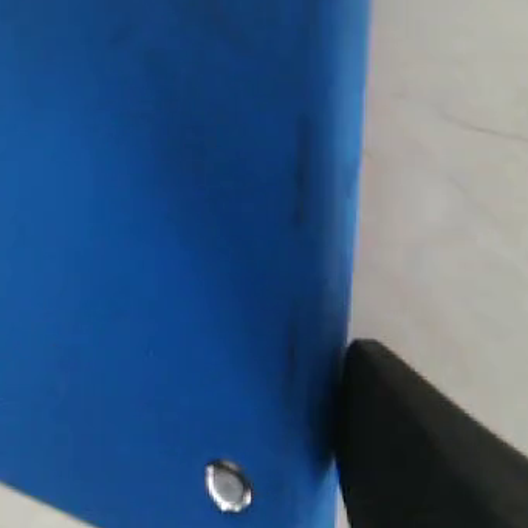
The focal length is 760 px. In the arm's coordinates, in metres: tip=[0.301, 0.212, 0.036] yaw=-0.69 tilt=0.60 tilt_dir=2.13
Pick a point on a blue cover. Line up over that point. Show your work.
Blue cover: pixel (56, 82)
Going straight down, the gripper lands at: (172, 378)
Offset right in the picture ≈ -0.024 m
Offset up in the picture ≈ 0.048 m
Picture right, in the arm's axes = (cos(yaw), sin(yaw)) = (cos(-0.69), sin(-0.69)) = (0.771, -0.637)
Picture up, in the arm's axes = (-sin(yaw), cos(yaw)) = (0.637, 0.771)
Move = offset right * picture right + offset up * picture up = -0.024 * (0.771, -0.637) + 0.048 * (0.637, 0.771) = (0.012, 0.052) m
New position = tip + move = (0.301, 0.212) + (0.012, 0.052) = (0.313, 0.264) m
Length of the move = sqrt(0.012^2 + 0.052^2) = 0.053 m
Lined up already (within 0.02 m)? 0.053 >= 0.02, so no
